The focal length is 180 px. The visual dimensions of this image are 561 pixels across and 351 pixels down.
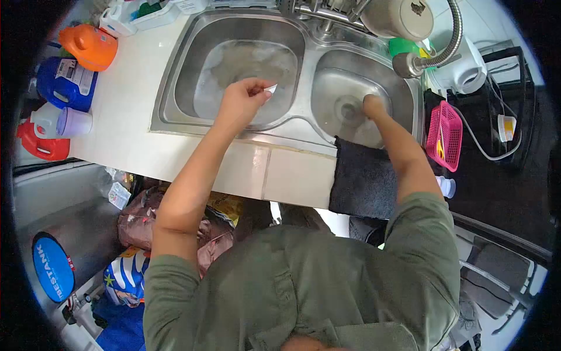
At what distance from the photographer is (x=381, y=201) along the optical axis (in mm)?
397

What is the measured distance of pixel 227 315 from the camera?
0.157 metres

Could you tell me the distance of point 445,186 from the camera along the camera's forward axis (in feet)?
1.112

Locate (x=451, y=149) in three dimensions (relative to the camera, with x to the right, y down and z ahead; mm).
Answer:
(495, -96, 367)

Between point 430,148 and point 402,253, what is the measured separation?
0.370 meters

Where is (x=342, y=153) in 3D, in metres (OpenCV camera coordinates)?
(0.120, -0.059, 0.375)

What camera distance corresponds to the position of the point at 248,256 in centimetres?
28.1

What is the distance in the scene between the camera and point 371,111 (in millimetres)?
391

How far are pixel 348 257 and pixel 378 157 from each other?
261mm

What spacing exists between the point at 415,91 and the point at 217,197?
102.7cm

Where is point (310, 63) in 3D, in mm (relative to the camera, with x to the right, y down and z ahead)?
(56, -284, 365)

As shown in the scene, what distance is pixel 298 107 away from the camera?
0.377 meters

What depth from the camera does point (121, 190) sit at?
671mm

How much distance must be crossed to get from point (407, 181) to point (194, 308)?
36.0 centimetres

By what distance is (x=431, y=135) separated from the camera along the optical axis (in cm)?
37.1

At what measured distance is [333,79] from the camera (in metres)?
0.505
